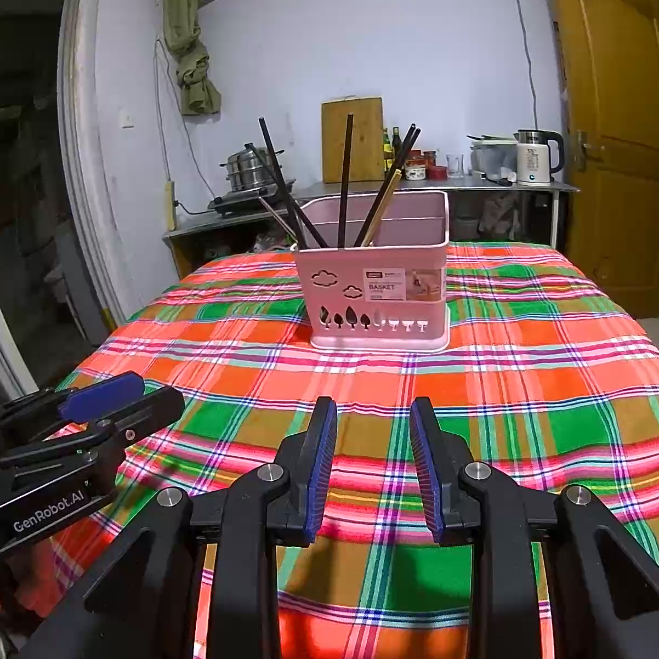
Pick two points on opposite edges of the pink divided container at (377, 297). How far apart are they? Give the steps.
Real size ≈ 13.6 cm
Edges: (298, 271), (445, 271)
Size in pixels = 445 - 298 = 147 px
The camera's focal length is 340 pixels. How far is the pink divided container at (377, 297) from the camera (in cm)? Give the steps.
Depth = focal length * real size / size in pixels = 340 * 13.6 / 147 = 31.5 cm
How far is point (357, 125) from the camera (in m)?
1.44
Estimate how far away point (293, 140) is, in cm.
152.5
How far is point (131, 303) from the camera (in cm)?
118.4
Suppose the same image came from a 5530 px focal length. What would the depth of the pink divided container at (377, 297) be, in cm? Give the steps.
Depth = focal length * real size / size in pixels = 5530 * 13.6 / 147 = 511.6 cm
